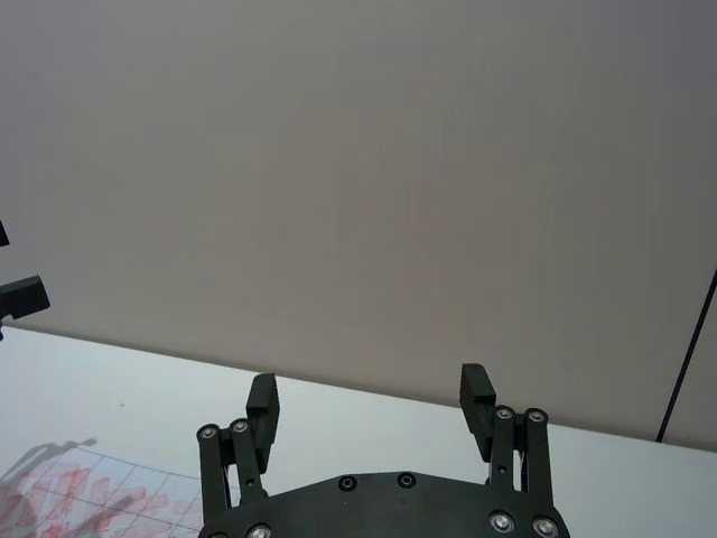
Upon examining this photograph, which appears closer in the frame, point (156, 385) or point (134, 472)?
point (134, 472)

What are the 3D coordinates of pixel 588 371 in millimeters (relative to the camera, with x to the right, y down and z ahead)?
(199, 89, 379)

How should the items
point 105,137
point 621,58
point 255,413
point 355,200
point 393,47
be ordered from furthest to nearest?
point 105,137, point 355,200, point 393,47, point 621,58, point 255,413

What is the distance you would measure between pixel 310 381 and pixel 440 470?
0.173 metres

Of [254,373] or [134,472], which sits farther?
[254,373]

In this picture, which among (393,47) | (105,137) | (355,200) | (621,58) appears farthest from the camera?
(105,137)

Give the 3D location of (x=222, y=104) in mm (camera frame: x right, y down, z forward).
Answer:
(-122, -146, 391)

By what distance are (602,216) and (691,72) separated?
4.10 inches

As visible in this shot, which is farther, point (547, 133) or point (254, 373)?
point (254, 373)

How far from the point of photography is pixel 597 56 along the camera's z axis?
11.49 inches

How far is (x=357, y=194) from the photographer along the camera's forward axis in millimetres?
384

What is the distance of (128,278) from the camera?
0.508 meters

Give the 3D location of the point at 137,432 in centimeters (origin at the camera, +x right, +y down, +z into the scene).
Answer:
(-20.0, 14.7, 39.4)

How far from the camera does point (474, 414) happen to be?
0.152 metres

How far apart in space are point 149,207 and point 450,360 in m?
0.346

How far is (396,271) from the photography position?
1.316 ft

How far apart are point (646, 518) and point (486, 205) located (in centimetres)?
26.4

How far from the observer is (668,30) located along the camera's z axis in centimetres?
27.5

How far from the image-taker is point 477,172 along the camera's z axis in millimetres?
345

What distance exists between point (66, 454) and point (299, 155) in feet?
1.063

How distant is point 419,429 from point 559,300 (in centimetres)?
16.8

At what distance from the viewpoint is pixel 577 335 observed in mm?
370

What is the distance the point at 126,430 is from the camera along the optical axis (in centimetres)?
39.5
